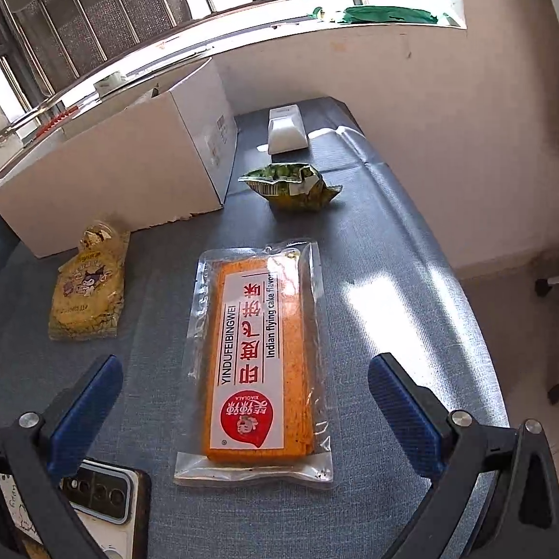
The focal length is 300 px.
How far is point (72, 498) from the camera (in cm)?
11.7
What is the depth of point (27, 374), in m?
0.209
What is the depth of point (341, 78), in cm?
40.1
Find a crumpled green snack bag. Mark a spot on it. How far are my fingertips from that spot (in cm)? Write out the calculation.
Where the fingertips would meet: pixel (244, 353), depth ≈ 12.9 cm
Crumpled green snack bag: pixel (288, 185), depth ≈ 21.4 cm
Ahead = object depth − fingertip depth = 21.4 − 12.9 = 8.5 cm
Right of the fingertips ≈ 3.4 cm
Down from the fingertips ≈ -10.1 cm
Distance = √(ahead² + right² + down²) = √(8.5² + 3.4² + (-10.1)²) = 13.6 cm
